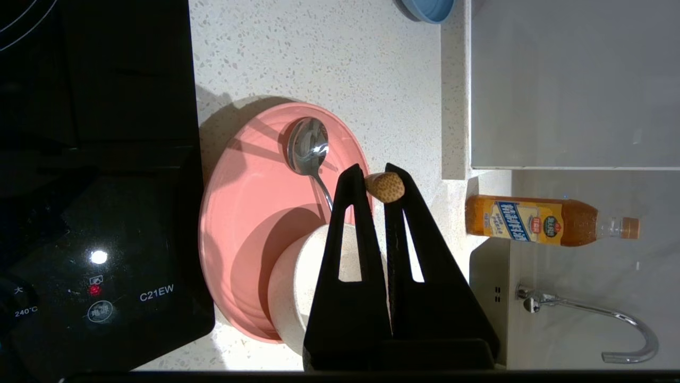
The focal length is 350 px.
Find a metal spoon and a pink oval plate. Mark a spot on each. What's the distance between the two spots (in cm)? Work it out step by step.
Metal spoon: at (308, 149), depth ≈ 29.9 cm
Pink oval plate: at (249, 213), depth ≈ 27.4 cm
Difference in the image plane ≈ 7.0 cm
Depth difference = 29.9 − 27.4 = 2.5 cm
Total distance = √(difference in the image plane² + depth difference²) = √(7.0² + 2.5²) = 7.4 cm
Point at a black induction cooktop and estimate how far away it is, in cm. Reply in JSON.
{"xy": [96, 186], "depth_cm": 19.3}
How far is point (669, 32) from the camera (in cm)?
38.4
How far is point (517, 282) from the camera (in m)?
1.073
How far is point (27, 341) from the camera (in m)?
0.176
